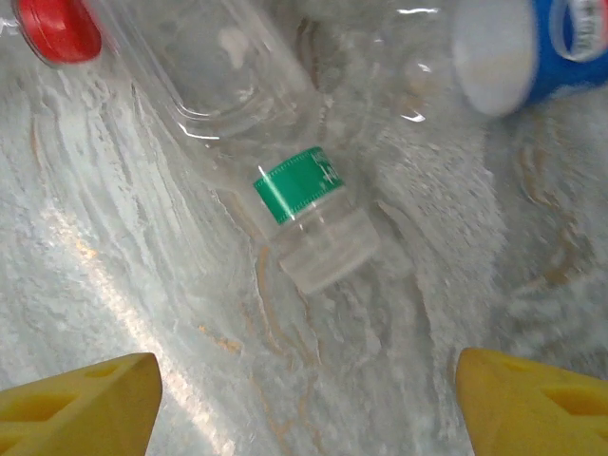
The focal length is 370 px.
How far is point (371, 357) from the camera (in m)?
0.18
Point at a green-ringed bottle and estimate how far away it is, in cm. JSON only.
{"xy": [304, 203], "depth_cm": 13.6}
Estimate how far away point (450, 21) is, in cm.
18.8
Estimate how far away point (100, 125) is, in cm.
18.6
